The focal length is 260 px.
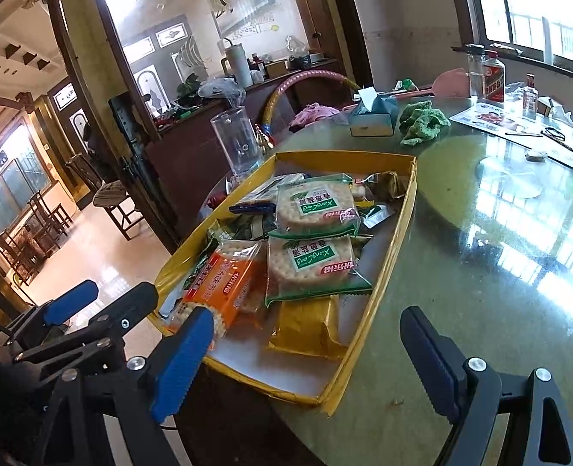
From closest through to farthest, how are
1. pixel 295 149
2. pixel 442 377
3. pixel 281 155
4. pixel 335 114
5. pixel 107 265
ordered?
1. pixel 442 377
2. pixel 281 155
3. pixel 295 149
4. pixel 335 114
5. pixel 107 265

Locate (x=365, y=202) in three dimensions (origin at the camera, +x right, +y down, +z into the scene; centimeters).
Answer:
(8.5, -3.3, 27.3)

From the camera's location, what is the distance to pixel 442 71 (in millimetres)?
1259

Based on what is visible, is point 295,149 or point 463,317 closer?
point 463,317

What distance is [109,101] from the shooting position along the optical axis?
0.95m

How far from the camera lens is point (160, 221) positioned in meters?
1.31

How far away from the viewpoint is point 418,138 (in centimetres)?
41.6

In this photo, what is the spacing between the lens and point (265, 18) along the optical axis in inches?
46.97

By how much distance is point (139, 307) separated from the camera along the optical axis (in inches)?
5.08

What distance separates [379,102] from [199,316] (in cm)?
52.6

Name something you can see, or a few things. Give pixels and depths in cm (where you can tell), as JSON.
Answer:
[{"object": "gold foil packet", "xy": [308, 330], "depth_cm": 19.3}, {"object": "teal tissue box", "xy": [372, 118], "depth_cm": 44.9}, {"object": "crumpled green cloth", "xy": [423, 123], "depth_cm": 40.6}, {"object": "round glass-topped dining table", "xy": [500, 257]}, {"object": "clear plastic tumbler", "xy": [237, 146]}]

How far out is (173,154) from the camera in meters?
1.18

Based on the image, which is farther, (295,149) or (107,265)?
(107,265)

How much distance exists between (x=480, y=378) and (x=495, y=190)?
34.1 cm

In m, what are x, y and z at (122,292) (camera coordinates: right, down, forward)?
(-1.240, 0.429, 1.670)

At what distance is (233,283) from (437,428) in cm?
22.0

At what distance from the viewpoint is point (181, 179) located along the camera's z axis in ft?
4.09

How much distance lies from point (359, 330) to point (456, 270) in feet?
0.50
